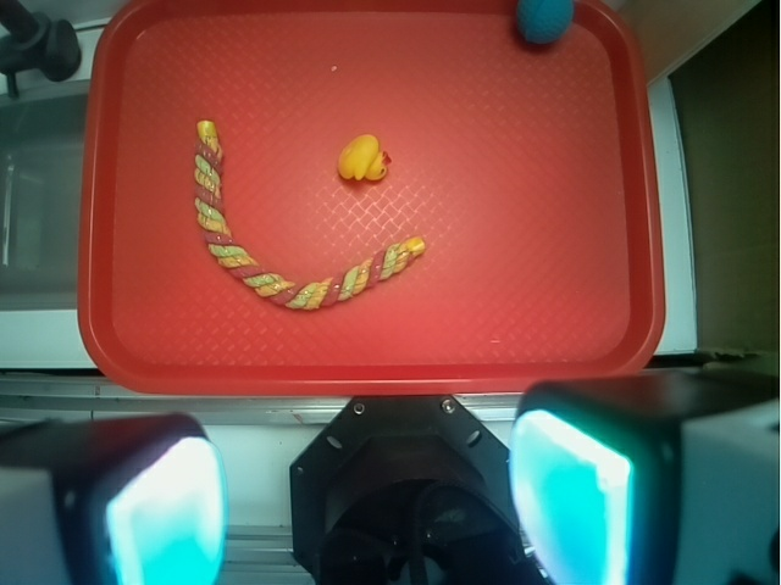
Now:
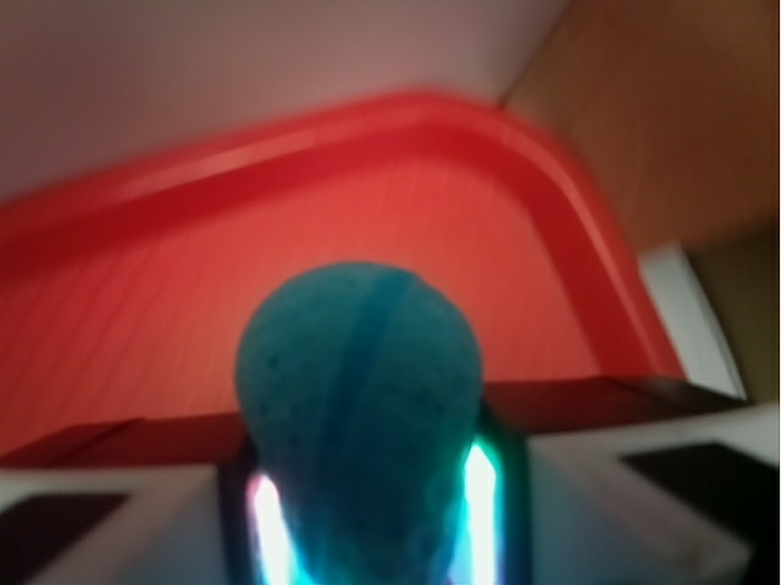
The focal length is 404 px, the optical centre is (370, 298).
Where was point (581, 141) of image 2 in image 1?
[640, 28]
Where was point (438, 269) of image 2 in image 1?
[566, 61]
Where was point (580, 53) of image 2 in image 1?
out of view
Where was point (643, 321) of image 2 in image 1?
[641, 100]
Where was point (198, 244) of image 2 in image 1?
[480, 20]
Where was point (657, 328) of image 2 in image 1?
[646, 104]
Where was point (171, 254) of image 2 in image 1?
[469, 20]
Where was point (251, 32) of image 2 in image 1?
out of view
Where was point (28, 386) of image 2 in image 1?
[407, 47]
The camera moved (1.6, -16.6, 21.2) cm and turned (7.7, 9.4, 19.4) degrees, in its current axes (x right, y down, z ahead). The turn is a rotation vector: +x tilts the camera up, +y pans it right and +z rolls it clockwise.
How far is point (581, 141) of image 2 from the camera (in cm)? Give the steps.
Same point in image 1: (640, 28)
Lens distortion: too large to triangulate
Estimated depth ~ 12.4 cm
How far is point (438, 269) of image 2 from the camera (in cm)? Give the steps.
Same point in image 1: (566, 61)
Lens distortion: too large to triangulate
Estimated depth ~ 13.0 cm
